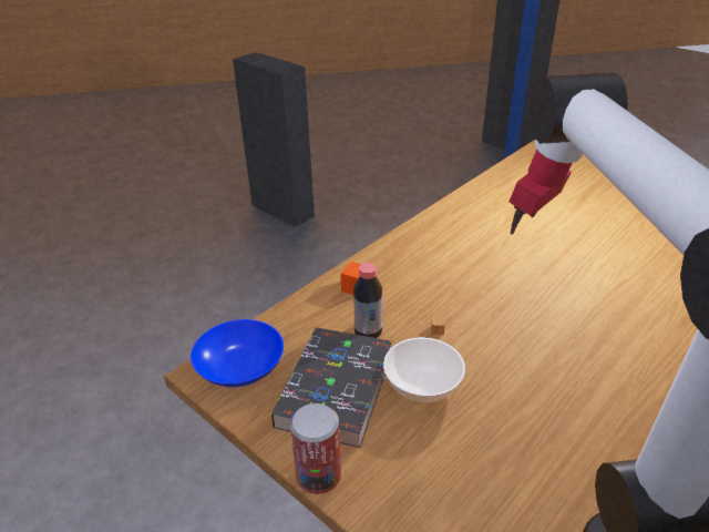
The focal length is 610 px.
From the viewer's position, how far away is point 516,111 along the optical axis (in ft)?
8.69

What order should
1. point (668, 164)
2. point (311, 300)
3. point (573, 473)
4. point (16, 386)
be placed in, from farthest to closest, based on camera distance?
point (16, 386)
point (311, 300)
point (573, 473)
point (668, 164)

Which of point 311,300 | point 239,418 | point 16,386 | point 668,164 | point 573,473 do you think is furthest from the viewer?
point 16,386

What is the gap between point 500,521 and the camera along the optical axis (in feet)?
2.73

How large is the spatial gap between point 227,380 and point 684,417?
27.83 inches

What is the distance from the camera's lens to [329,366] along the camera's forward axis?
1.03 metres

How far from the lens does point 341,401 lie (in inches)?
37.98

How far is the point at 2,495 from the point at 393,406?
3.874ft

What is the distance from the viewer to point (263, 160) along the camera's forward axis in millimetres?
2533

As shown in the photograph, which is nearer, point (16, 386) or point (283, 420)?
point (283, 420)

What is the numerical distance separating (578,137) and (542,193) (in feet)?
0.53

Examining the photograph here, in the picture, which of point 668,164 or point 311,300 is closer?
point 668,164

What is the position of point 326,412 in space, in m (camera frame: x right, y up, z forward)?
(-0.038, -0.199, 0.833)

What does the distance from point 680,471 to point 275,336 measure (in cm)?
67.4

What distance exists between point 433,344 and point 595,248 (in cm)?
52.3

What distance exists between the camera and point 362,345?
42.07 inches

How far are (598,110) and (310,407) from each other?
1.779ft

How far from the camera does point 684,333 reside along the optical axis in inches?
44.42

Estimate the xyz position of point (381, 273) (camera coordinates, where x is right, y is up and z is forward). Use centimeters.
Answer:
(5.7, -1.5, 129.5)

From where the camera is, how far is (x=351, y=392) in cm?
97.9

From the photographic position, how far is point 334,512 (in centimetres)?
84.7

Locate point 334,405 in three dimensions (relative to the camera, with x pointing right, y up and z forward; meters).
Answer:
(-0.032, -0.218, 0.960)

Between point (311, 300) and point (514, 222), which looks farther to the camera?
point (311, 300)
